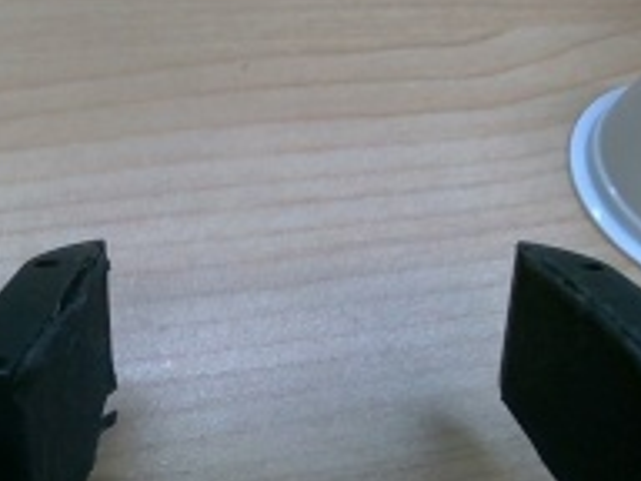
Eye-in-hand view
| the spot at (639, 335) camera range | 7 cm |
| closer to camera (the spot at (278, 182) vs the spot at (278, 469)) | the spot at (278, 469) |
| the spot at (98, 258) z distance from camera | 9 cm |
